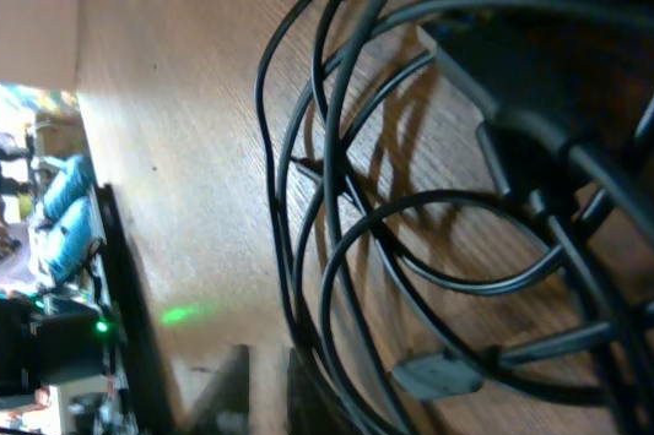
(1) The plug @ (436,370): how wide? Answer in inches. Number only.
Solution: 0.5
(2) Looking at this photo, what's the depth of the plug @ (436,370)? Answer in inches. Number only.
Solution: 4.1
